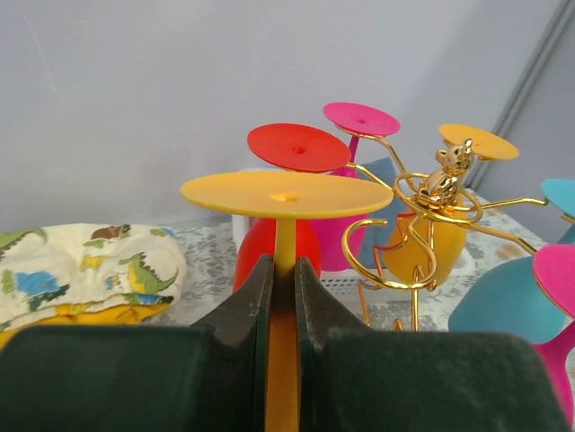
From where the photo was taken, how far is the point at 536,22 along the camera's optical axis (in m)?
0.734

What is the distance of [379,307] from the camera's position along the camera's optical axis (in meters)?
0.552

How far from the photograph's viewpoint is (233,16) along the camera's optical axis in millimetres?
488

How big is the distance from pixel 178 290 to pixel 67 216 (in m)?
0.252

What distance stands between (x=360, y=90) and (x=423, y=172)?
325 millimetres

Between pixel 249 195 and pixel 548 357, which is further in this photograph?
pixel 548 357

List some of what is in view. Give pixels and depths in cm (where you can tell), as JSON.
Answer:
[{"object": "red glass", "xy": [296, 147]}, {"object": "yellow glass", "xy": [287, 193]}, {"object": "gold rack", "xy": [446, 175], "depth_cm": 24.3}]

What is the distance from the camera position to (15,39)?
0.406 metres

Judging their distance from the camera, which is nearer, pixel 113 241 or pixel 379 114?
pixel 379 114

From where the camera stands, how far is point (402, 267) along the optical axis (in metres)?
0.395

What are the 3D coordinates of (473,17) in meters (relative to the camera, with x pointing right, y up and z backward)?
(0.352, 0.388, -0.660)

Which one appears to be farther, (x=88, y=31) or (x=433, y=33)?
(x=433, y=33)

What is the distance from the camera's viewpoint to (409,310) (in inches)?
21.89

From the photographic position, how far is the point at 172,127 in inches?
21.50

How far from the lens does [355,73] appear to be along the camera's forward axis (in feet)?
2.052

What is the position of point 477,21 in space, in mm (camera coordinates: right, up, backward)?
(364, 386, -669)

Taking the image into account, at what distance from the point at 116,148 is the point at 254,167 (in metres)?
0.236

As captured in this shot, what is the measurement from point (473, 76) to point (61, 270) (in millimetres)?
850
